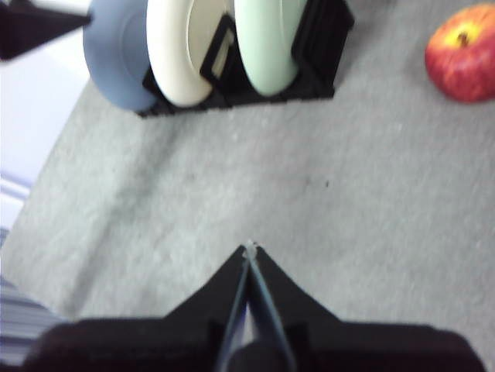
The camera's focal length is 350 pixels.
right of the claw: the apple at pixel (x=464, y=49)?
yep
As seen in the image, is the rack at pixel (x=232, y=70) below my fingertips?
Nope.
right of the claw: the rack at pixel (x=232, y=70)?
nope
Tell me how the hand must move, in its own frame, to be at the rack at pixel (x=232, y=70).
Move the gripper 3.1 cm left, 4.3 cm up and 44.1 cm forward.
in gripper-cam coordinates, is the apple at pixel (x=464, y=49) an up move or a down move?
Needs to go up.
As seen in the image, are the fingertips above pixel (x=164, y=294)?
Yep.
